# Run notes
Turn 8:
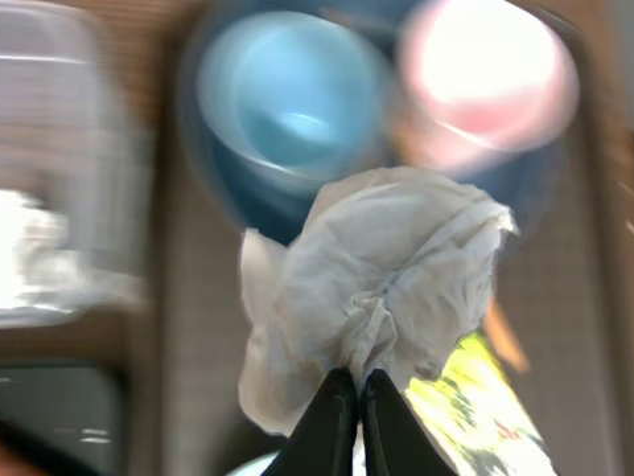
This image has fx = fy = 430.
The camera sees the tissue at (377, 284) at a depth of 0.096 m.
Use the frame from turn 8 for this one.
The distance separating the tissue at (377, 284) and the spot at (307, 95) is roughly 0.133 m.
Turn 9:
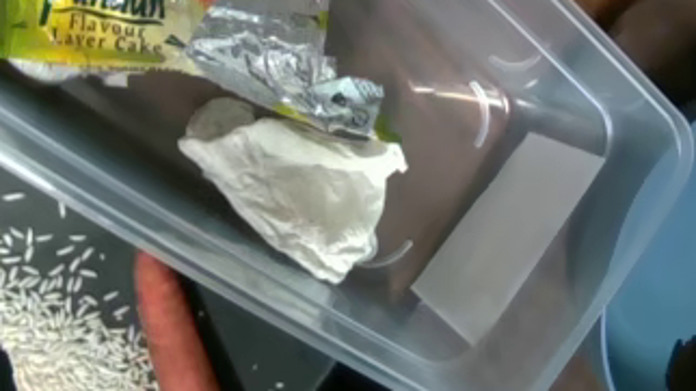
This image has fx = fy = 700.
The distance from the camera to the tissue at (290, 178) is 0.262 m.
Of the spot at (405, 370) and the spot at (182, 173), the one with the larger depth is the spot at (182, 173).
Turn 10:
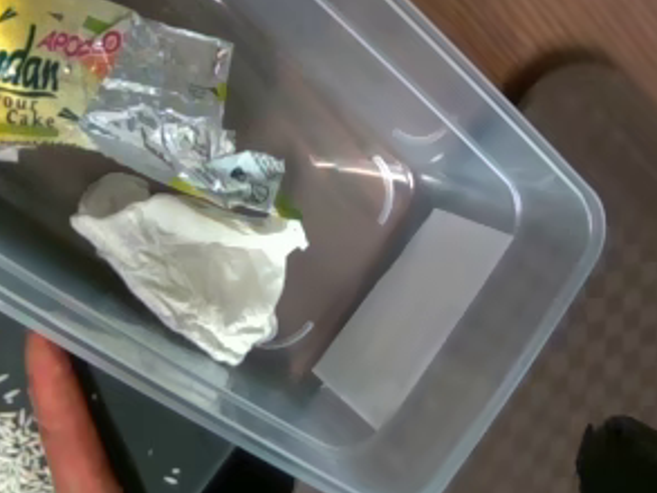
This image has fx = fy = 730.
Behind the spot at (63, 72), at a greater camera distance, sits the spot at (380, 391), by 0.068 m.
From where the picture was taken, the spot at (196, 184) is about 0.244 m away.
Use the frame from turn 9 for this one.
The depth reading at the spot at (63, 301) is 0.280 m.
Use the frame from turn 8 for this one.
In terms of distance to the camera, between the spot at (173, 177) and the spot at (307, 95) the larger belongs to the spot at (173, 177).
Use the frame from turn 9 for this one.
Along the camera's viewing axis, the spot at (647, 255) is 0.382 m out.
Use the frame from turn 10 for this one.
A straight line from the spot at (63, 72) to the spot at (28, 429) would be 0.144 m long.
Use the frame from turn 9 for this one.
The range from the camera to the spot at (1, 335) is 0.275 m.
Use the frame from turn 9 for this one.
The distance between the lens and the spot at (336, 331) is 0.228 m.
